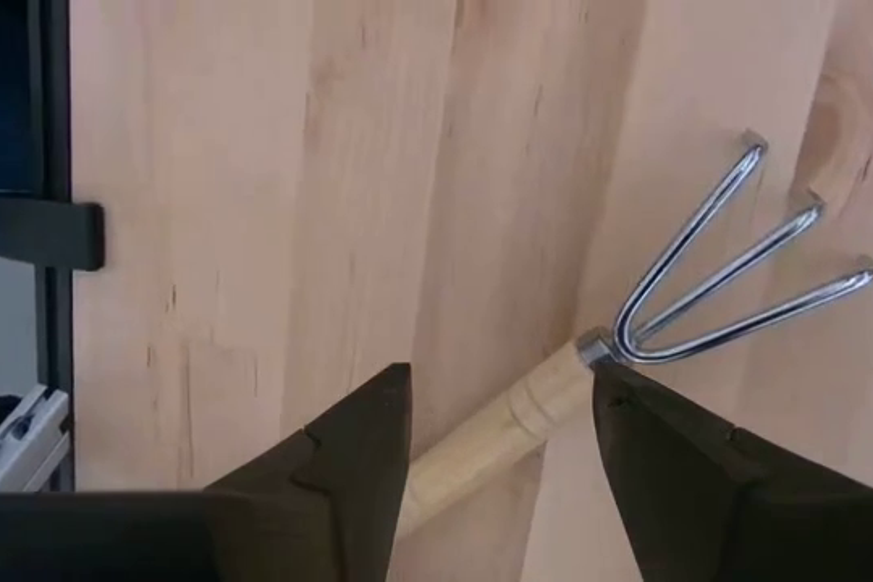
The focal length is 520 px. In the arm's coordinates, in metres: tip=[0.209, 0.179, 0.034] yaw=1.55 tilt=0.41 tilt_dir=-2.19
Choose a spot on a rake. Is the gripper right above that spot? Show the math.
Rake: pixel (708, 288)
Going straight down, the gripper lands at: (546, 339)
Offset right in the picture: about 0.042 m
Offset up in the picture: about 0.017 m
Picture right, in the arm's axes = (cos(yaw), sin(yaw)) = (cos(1.55), sin(1.55)) = (0.021, 1.000)
Picture up, in the arm's axes = (-sin(yaw), cos(yaw)) = (-1.000, 0.021)
Move = offset right * picture right + offset up * picture up = 0.042 * (0.021, 1.000) + 0.017 * (-1.000, 0.021) = (-0.016, 0.042) m
New position = tip + move = (0.209, 0.179) + (-0.016, 0.042) = (0.193, 0.221) m
Distance to move = sqrt((-0.016)^2 + 0.042^2) = 0.045 m
Lined up (within 0.02 m)? 0.045 >= 0.02, so no
